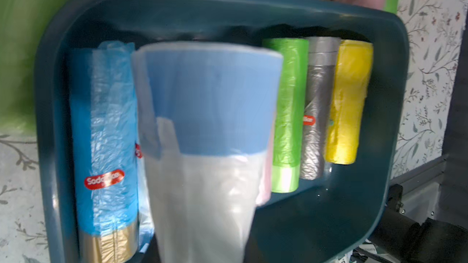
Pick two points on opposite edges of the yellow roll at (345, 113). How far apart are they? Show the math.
True span ≈ 13.2 cm
Edge pixels: (337, 163), (358, 41)
Span in pixels = sqrt((358 - 337)^2 + (163 - 41)^2) = 124 px
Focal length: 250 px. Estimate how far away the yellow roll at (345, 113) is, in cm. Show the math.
Distance = focal length * true span / span in pixels = 250 * 13.2 / 124 = 26.6 cm
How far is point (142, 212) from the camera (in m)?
0.18
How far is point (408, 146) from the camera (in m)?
0.46
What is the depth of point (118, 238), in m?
0.17
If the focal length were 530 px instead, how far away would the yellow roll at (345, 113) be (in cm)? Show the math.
Distance = focal length * true span / span in pixels = 530 * 13.2 / 124 = 56.4 cm
